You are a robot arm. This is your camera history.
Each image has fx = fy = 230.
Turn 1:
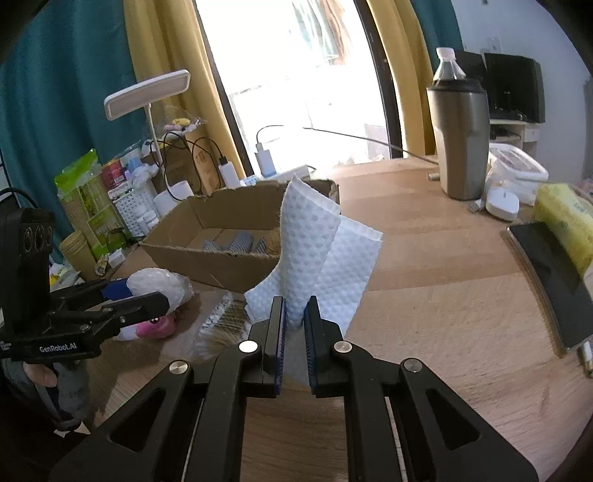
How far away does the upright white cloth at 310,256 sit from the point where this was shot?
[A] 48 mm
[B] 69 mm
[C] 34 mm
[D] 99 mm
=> [D]
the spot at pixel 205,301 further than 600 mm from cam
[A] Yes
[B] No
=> [B]
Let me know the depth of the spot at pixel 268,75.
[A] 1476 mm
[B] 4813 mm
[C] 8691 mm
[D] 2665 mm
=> [A]
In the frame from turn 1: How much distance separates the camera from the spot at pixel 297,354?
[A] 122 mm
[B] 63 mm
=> [A]
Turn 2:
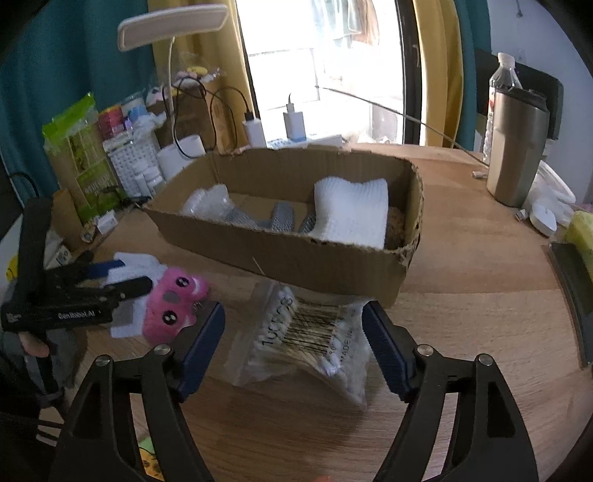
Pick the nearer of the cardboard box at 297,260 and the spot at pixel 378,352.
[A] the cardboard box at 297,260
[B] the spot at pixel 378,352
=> [B]
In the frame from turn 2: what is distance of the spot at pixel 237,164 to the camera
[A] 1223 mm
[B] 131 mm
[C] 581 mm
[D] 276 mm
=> [D]
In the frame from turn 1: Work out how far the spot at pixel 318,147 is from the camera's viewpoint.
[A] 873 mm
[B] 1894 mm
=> [B]
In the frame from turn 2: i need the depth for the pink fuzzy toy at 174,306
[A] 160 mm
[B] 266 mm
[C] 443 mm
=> [A]
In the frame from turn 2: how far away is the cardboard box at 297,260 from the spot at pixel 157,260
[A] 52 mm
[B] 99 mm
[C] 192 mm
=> [C]
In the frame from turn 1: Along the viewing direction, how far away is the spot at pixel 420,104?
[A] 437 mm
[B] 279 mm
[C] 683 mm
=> [C]
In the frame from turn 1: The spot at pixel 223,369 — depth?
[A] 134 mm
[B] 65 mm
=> [B]
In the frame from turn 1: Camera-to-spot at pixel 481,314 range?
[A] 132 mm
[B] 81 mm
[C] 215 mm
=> [A]
